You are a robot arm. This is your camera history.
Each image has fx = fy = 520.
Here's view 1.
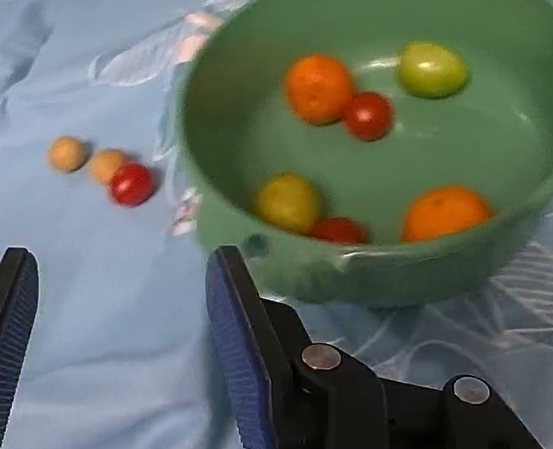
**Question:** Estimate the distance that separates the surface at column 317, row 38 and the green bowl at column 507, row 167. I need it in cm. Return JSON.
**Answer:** {"estimate_cm": 14.1}

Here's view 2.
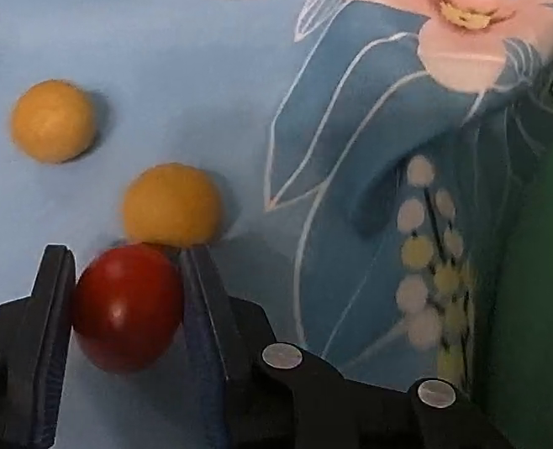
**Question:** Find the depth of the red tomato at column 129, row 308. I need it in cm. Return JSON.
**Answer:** {"estimate_cm": 10.7}

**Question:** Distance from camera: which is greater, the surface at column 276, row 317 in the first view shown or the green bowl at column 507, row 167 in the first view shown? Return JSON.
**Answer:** {"estimate": "green bowl at column 507, row 167 in the first view shown"}

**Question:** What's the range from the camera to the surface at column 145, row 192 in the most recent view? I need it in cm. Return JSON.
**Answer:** {"estimate_cm": 13.0}

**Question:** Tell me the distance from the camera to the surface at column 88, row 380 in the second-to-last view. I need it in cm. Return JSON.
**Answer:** {"estimate_cm": 21.4}

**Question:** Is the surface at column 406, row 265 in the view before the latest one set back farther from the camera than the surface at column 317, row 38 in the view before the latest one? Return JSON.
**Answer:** {"estimate": false}

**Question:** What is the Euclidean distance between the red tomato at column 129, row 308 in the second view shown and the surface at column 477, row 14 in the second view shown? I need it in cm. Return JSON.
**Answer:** {"estimate_cm": 15.3}

